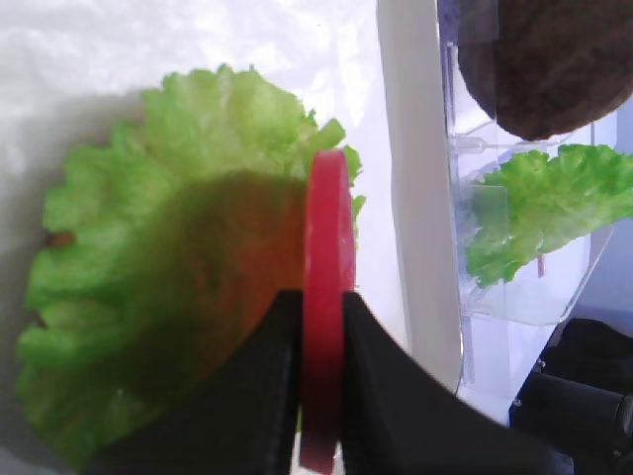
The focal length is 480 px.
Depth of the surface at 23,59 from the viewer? The surface at 23,59 sits about 10.8 centimeters away.
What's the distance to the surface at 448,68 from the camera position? The camera is 26.3 centimeters from the surface at 448,68.
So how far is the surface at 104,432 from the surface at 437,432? About 7.7 centimeters, straight-line.
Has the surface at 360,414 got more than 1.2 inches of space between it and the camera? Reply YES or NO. YES.
